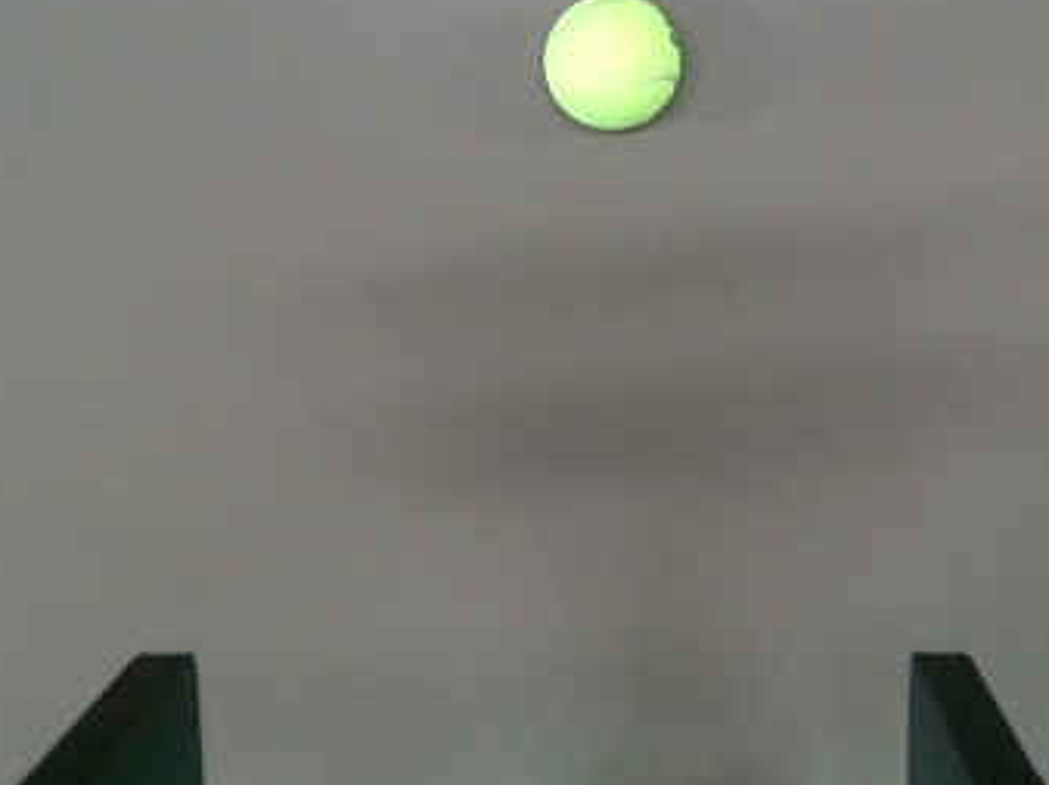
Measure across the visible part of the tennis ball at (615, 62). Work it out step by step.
True span: about 6.7 cm
Edges: (541, 62), (681, 62)
Apparent span = 681 - 541 = 140 px
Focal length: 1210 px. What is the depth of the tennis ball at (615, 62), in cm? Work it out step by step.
Distance from the camera = focal length * true span / apparent span = 1210 * 6.7 / 140 = 57.9 cm
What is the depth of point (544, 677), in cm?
69.4
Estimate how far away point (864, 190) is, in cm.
62.2
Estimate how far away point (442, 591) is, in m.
0.684
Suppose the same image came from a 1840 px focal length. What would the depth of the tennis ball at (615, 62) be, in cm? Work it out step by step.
Distance from the camera = focal length * true span / apparent span = 1840 * 6.7 / 140 = 88.1 cm
